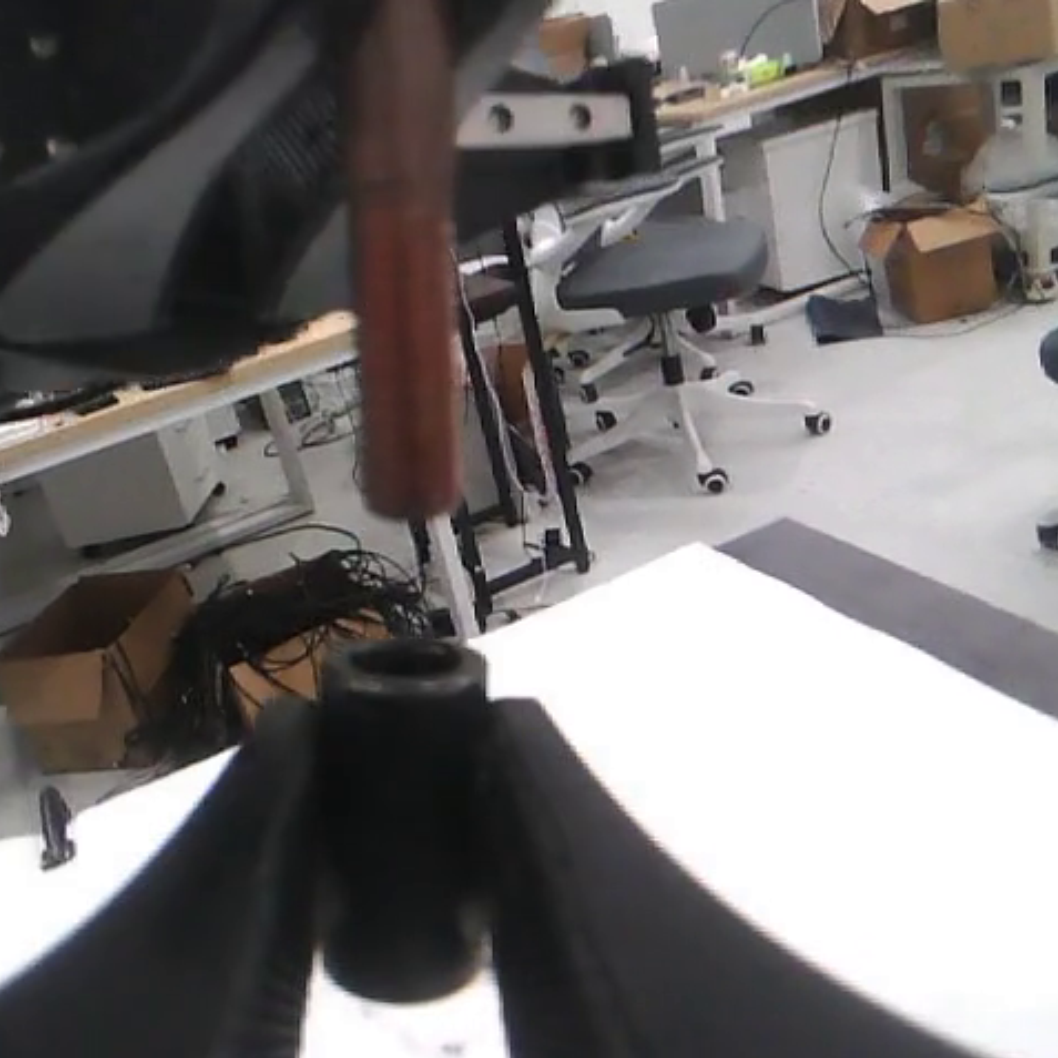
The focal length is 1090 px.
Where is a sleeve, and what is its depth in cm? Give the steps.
Location: (402, 855)
Endpoints: (402, 637), (402, 1003)
Span in pixels = 1003 − 637 = 366 px
Real span ≈ 3.5 cm
Depth = focal length × real span ÷ span in pixels = 1090 × 3.5 ÷ 366 = 10.4 cm
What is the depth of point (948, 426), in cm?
244.7
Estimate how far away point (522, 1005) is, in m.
0.095
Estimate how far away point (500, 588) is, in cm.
224.6
